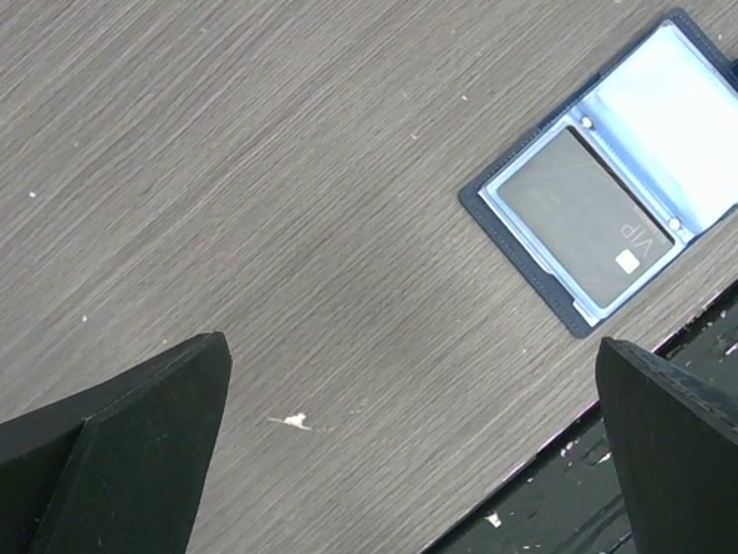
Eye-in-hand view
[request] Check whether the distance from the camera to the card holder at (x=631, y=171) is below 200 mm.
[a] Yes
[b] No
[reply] b
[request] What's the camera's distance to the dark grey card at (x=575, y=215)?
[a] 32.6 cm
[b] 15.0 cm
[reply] a
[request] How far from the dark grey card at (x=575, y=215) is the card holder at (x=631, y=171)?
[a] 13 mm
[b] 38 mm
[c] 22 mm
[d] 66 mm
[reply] b
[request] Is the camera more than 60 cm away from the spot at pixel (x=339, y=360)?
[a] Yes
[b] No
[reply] b
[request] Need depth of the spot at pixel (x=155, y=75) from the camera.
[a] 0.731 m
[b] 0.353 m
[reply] b
